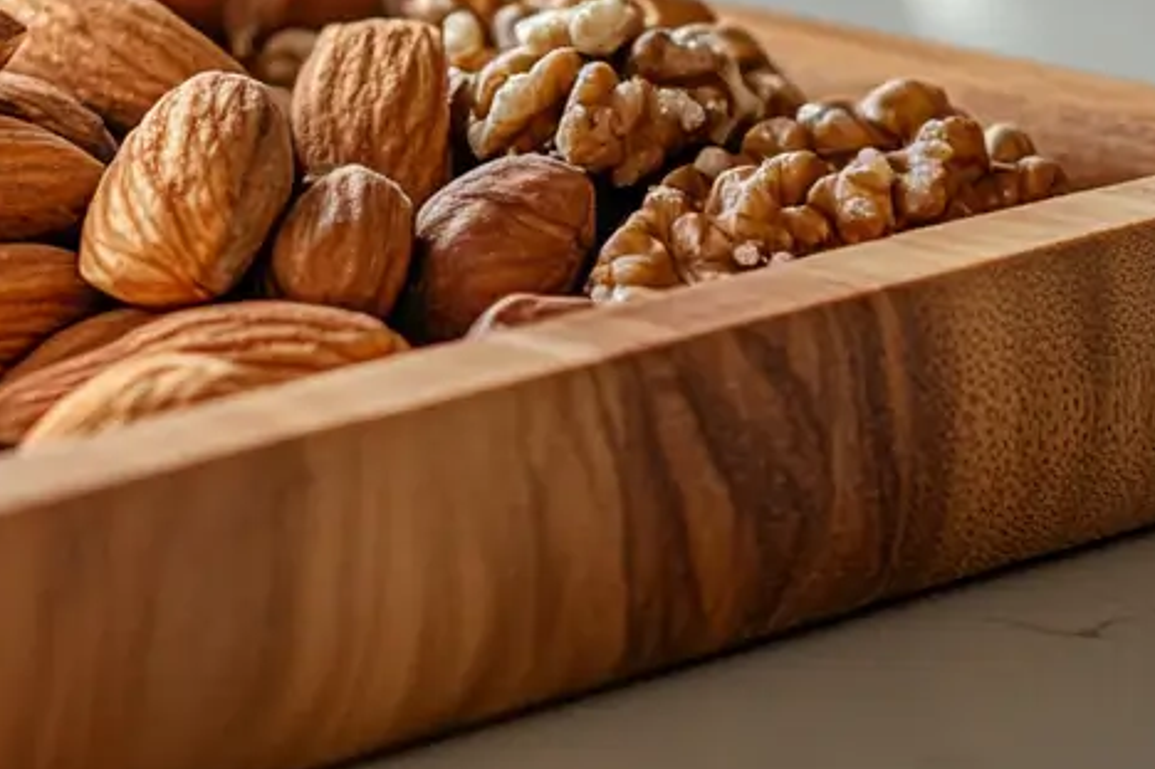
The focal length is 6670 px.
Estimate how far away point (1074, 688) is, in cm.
46.7
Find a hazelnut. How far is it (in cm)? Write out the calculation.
Location: (495, 243)
Edge pixels: (394, 320), (587, 179)
Apparent size = √((587 - 394)² + (320 - 179)²) = 239 px
Real size ≈ 1.7 cm
Depth = focal length × real size / apparent size = 6670 × 1.7 / 239 = 47.4 cm
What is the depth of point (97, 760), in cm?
43.2
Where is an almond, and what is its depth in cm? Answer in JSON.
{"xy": [191, 332], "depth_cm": 46.2}
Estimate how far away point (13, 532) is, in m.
0.421
